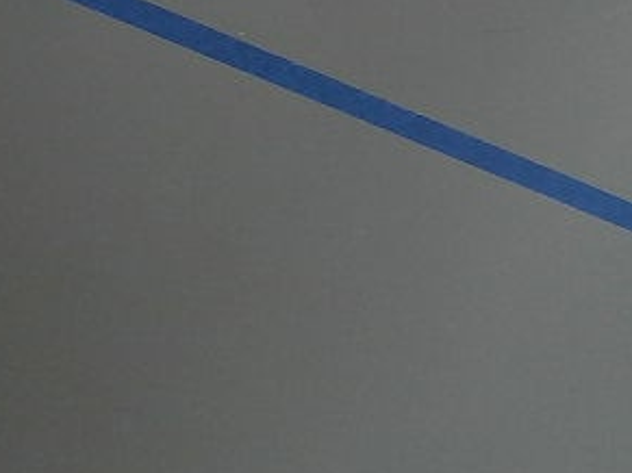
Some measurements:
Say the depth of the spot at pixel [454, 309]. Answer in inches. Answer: Its depth is about 14.6 inches.
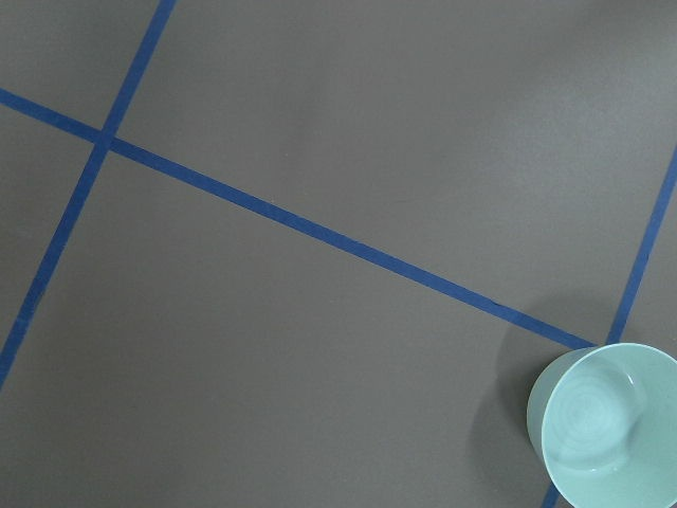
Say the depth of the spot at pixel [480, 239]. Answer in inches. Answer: Its depth is about 14.3 inches.
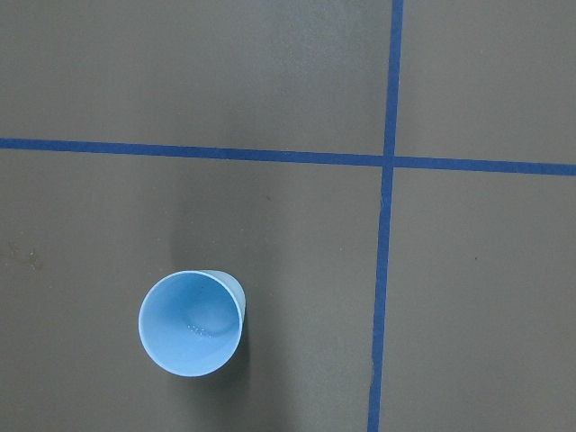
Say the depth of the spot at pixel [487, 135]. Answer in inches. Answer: Its depth is about 14.6 inches.
